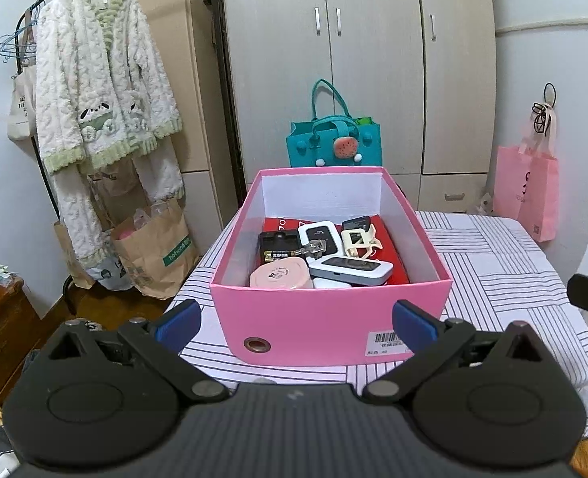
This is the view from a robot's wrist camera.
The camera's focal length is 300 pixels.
Quick check: how far is the spot at pixel (296, 49) from the spot at pixel (355, 207)? Use centimeters. Roughly is fine.
Answer:
about 72 cm
Depth-wise, the spot at pixel (141, 35) or the spot at pixel (206, 312): which comes first?
Answer:
the spot at pixel (206, 312)
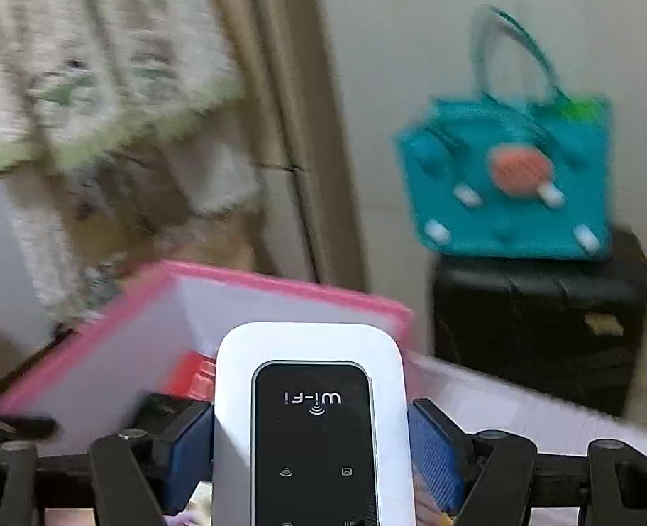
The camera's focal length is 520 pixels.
Quick check: how far is the spot at pixel (324, 365) from the spot at pixel (640, 304)? Use centimeters. Roughly is fine.
Answer:
about 70 cm
Depth-wise, the spot at pixel (324, 365) or the spot at pixel (333, 32): which comes first?
Answer:
the spot at pixel (324, 365)
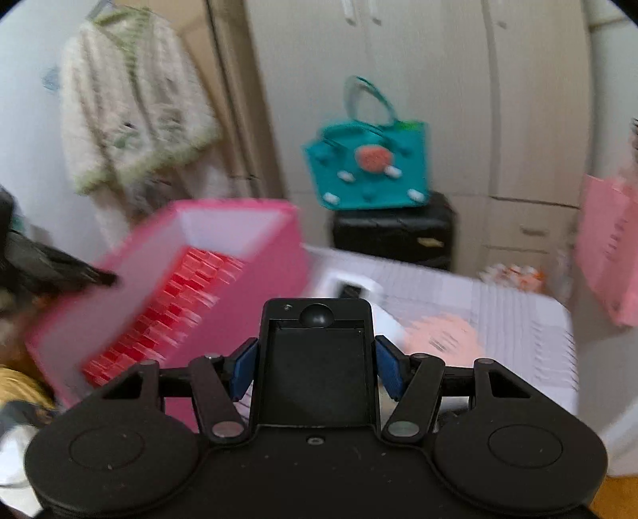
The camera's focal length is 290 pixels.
Quick check: how far is the spot at pixel (451, 119) from the spot at pixel (147, 84)? Use centimeters. Roughly is fine.
Answer:
about 99 cm
Depth-wise, the spot at pixel (147, 84) or the spot at pixel (412, 326): which comes first?
Answer:
the spot at pixel (412, 326)
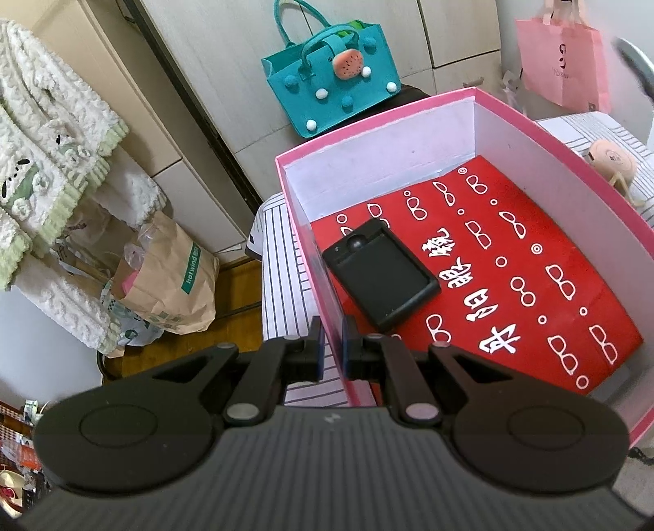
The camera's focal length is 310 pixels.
Quick check: how far is the spot at pixel (310, 195) from the spot at pixel (242, 287)? Use centimeters. Roughly is fine.
Answer:
about 100 cm
Depth-wise, the spot at pixel (330, 63) or the spot at pixel (161, 251): which comes first?
Answer:
the spot at pixel (330, 63)
